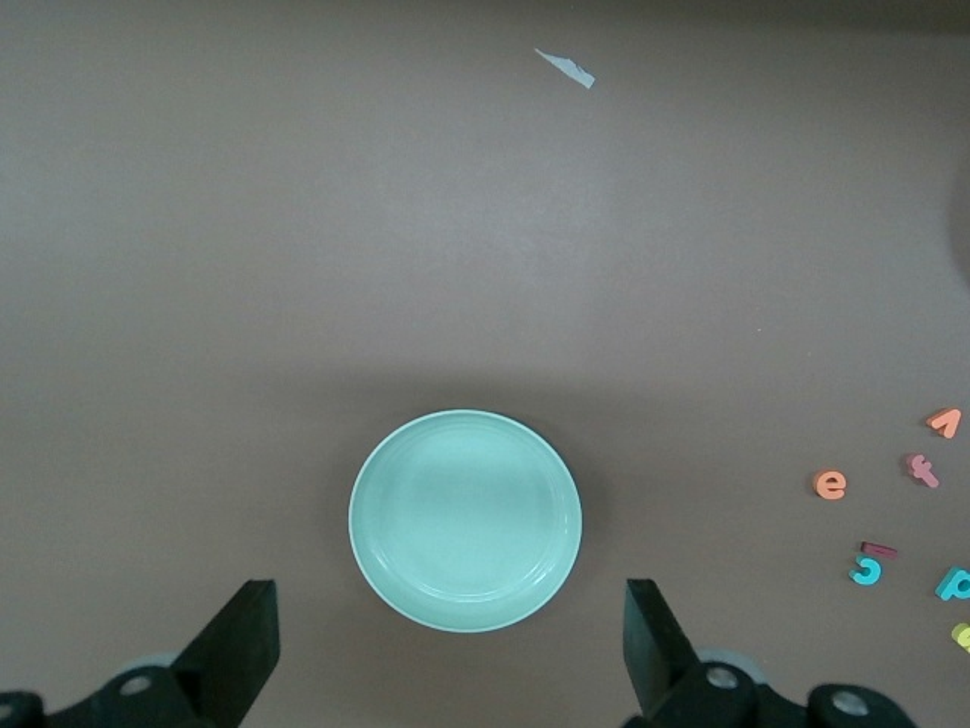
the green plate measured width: 197 millimetres
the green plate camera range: 518 millimetres
